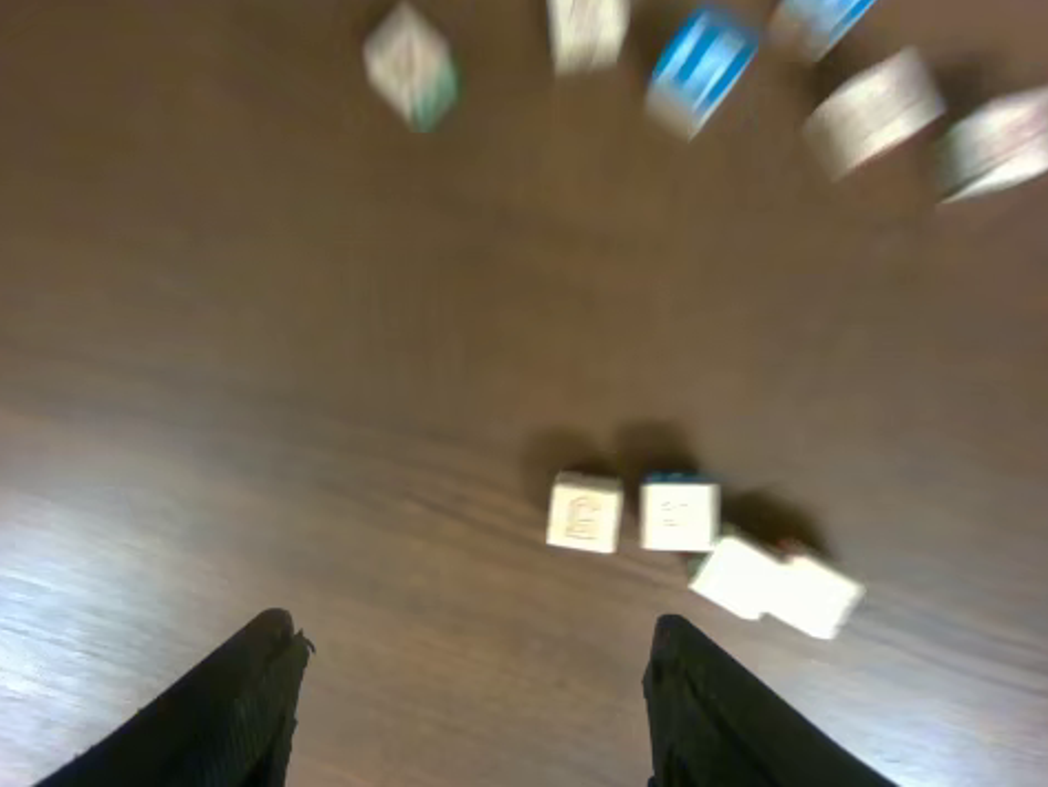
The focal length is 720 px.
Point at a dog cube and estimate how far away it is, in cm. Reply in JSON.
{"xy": [403, 54], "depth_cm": 32.5}
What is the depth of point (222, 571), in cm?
39.2
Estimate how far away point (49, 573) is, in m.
0.412
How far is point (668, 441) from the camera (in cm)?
34.6
